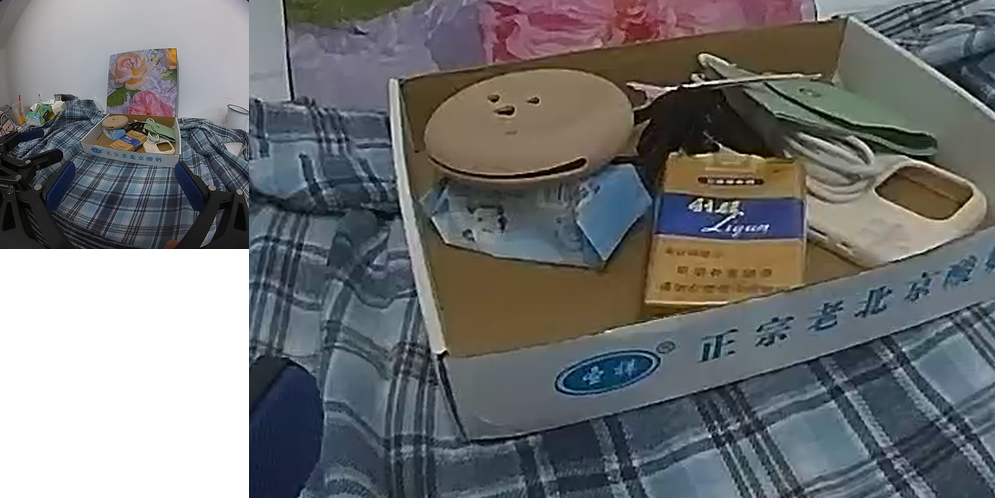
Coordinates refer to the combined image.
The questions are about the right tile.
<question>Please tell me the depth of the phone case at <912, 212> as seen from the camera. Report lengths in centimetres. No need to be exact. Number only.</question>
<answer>32</answer>
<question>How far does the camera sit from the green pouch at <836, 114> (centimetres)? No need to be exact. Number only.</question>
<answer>35</answer>
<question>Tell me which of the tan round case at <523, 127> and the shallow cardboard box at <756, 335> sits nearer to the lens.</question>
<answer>shallow cardboard box</answer>
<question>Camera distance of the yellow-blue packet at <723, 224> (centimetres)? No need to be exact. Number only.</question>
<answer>30</answer>
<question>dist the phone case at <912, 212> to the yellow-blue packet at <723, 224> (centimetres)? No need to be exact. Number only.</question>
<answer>8</answer>
